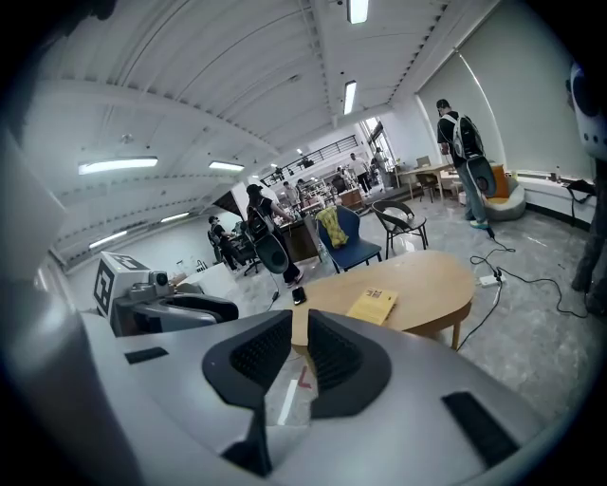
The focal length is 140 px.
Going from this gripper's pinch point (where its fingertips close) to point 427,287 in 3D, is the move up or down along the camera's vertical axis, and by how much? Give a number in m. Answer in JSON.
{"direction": "down", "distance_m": 0.157}

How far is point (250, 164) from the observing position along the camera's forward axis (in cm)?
414.0

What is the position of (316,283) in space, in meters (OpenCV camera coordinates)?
(0.086, 0.295, 0.952)

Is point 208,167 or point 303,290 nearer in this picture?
point 303,290

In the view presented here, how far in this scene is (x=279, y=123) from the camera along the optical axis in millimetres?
2727

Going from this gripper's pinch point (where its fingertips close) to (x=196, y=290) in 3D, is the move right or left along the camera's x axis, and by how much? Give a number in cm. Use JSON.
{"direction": "left", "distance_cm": 136.2}

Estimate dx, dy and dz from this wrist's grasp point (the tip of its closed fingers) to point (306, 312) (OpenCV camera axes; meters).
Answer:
(0.024, 0.338, 0.617)

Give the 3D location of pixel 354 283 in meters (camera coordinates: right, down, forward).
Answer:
(0.290, 0.249, 0.781)

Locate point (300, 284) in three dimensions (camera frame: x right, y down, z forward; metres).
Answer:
(-0.048, 0.607, 1.917)

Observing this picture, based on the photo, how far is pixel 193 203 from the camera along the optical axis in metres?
4.325

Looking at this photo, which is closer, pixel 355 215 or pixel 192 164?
pixel 355 215

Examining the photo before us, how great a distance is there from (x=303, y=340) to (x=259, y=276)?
237.1cm

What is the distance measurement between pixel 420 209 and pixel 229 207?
19.599ft

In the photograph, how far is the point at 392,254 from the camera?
5.417 ft

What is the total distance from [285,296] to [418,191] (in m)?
4.083

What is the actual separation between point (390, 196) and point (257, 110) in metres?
3.789

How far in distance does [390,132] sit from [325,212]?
4.764 meters

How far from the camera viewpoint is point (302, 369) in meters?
0.841

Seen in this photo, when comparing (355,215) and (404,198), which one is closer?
(355,215)

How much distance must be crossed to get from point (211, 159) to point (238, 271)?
2897 mm

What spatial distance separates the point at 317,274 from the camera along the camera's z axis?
197.3 centimetres

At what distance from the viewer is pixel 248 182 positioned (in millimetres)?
4774

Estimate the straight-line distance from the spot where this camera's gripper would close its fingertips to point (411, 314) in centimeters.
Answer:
58.8

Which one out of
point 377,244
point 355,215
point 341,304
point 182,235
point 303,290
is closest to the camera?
point 341,304

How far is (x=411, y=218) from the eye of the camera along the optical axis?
1.346 meters

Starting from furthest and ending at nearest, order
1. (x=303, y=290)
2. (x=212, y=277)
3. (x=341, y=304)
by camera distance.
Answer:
(x=212, y=277) > (x=303, y=290) > (x=341, y=304)

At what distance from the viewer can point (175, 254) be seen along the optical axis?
161.28 inches
